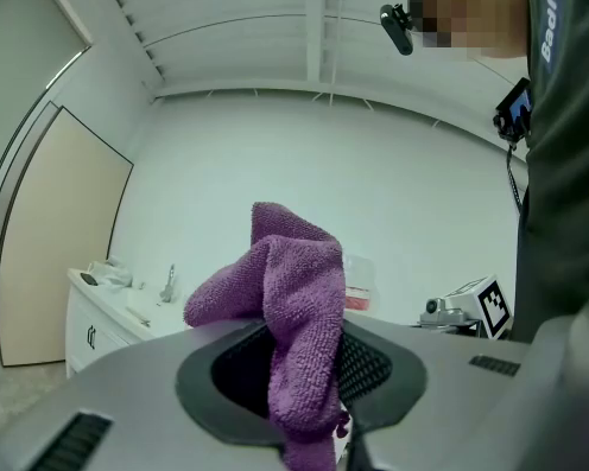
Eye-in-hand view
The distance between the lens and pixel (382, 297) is 104.6 cm.
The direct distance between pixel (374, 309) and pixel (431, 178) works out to 112.5 cm.
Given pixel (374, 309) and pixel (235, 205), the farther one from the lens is pixel (235, 205).
